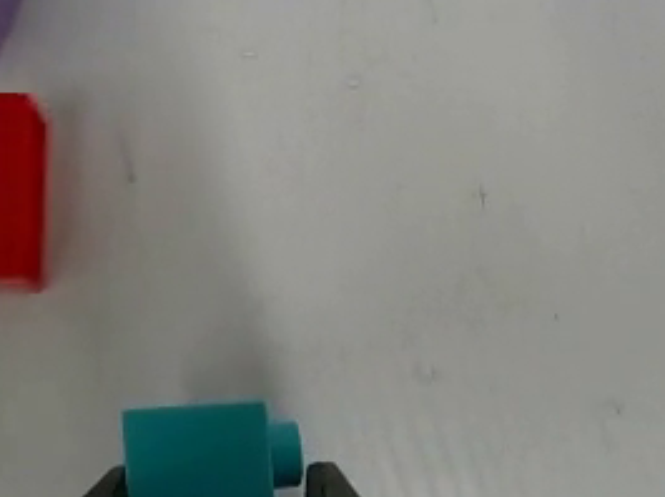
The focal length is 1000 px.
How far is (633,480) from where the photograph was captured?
0.587 feet

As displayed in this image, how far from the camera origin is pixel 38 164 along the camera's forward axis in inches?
6.78

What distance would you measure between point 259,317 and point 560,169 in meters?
0.062

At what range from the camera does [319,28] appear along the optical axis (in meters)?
0.191

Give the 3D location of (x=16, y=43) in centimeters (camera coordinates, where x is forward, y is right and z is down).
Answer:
(18.5, -5.9, -3.8)

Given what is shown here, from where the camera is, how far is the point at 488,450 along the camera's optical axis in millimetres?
178

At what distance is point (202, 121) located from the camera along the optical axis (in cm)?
18.5

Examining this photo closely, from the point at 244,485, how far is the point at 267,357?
0.047 m

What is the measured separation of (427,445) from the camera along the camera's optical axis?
0.580 feet

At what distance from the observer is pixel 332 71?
0.621ft

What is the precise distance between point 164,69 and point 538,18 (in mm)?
71

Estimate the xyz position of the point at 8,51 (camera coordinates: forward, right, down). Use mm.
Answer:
(185, -60, -36)

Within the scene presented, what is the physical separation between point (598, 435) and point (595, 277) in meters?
0.029

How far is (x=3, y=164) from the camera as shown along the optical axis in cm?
16.5

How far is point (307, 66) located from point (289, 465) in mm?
81

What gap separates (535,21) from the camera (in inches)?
7.67

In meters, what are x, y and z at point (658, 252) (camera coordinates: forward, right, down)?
(0.188, 0.060, 0.001)

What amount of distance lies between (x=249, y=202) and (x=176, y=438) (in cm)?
6.1
